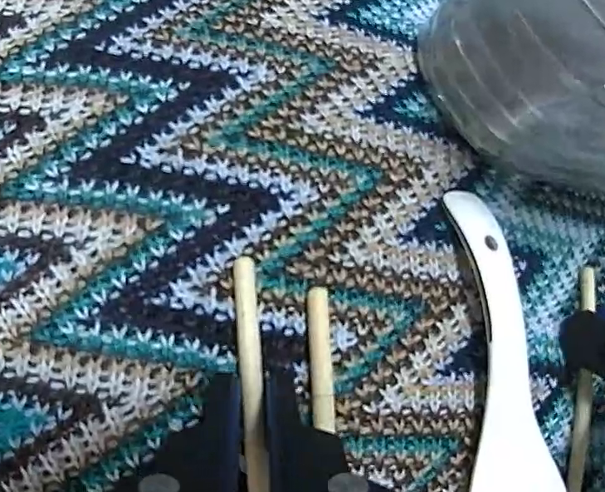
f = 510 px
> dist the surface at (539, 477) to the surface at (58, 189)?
160 millimeters
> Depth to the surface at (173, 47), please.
143 millimeters
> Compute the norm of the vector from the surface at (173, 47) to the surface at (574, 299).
162 millimeters
